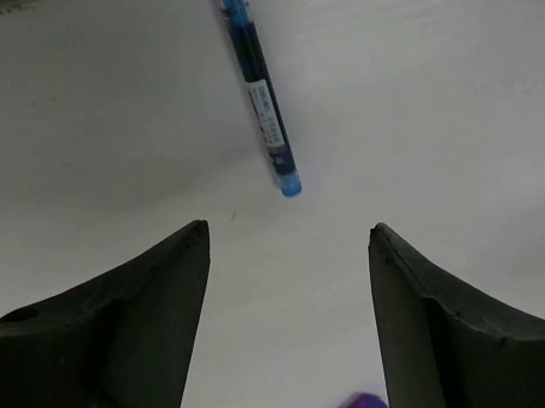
The surface at column 474, row 179 vs the blue pen at pixel column 250, row 68: how much deeper into the scene is the first in cm? 6
Say which is nearer to the lens: the surface at column 127, row 32 or the surface at column 321, row 382. surface at column 127, row 32
Depth to the surface at column 493, row 26, please. Give it in cm. 18
